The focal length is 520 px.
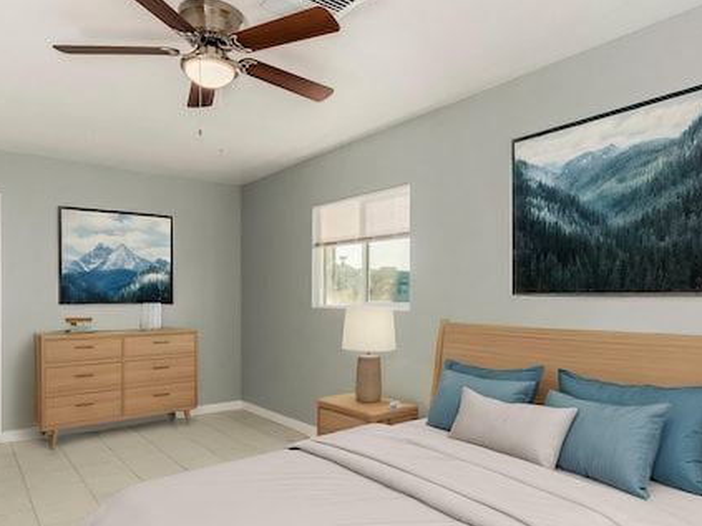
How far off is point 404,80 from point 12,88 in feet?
7.97

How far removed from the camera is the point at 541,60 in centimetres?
297

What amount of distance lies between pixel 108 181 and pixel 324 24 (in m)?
3.86

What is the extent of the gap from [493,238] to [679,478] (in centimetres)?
166

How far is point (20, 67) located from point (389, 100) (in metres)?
2.19

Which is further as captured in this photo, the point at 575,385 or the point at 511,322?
the point at 511,322

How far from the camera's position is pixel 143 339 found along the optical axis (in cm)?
483

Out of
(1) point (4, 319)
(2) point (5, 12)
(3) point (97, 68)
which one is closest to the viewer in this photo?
(2) point (5, 12)

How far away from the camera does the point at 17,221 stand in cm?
463

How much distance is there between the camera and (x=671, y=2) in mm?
2416

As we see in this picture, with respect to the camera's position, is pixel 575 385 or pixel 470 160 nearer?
pixel 575 385

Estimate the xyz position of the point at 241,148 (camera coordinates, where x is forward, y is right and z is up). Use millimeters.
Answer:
(4581, -960, 987)

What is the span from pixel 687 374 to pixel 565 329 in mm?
635

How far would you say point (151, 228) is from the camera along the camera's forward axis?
537 cm

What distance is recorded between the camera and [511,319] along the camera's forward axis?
3.14 metres

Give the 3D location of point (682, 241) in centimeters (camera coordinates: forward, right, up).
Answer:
(242, 151, 9)

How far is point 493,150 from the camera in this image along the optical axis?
328cm

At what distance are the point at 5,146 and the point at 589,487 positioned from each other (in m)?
5.03

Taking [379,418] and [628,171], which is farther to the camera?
[379,418]

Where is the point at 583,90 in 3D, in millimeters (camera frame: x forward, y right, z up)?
(2859, 1228, 906)

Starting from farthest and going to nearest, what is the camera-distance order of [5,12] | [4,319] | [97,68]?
[4,319], [97,68], [5,12]

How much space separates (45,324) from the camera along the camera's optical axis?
186 inches

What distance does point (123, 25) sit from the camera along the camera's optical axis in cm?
257
